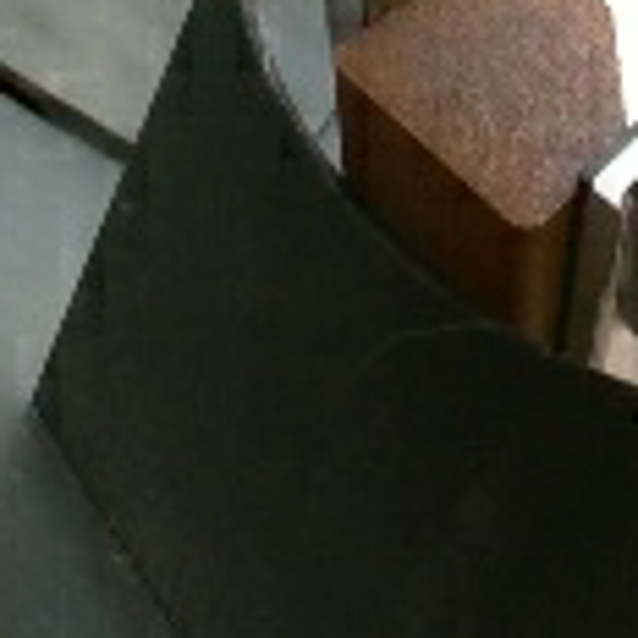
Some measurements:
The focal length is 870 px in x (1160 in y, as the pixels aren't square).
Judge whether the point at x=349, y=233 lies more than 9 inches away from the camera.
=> nope
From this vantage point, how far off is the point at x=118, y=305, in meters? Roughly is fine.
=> approx. 0.16 meters
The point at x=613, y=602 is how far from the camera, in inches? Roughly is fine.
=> approx. 4 inches
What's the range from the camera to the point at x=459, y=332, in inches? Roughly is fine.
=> approx. 4 inches
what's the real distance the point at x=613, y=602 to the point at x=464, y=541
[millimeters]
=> approx. 20 millimeters
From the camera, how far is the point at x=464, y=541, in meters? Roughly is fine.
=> approx. 0.11 meters
